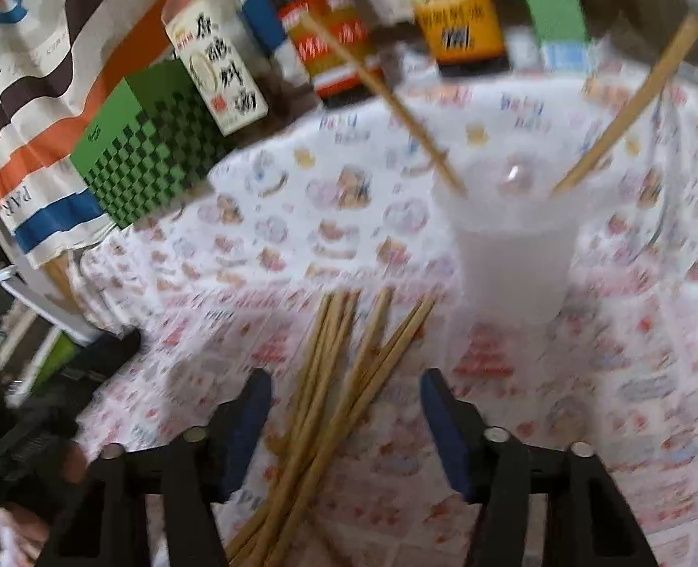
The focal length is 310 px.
Prompt: Is the translucent white cup near (514, 252) at less than 85 mm from the camera? (Y/N)
Response: N

Prompt: what depth is the white label near (219, 57) at
(Unit: mm)
Response: 198 mm

Prompt: is the green checkered box near (146, 152) further away than 100 mm from cam
(Y/N)
Response: Y

Prompt: How far does point (435, 131) lie from the point of view of this shot? (Unit: mm)
Response: 191 mm

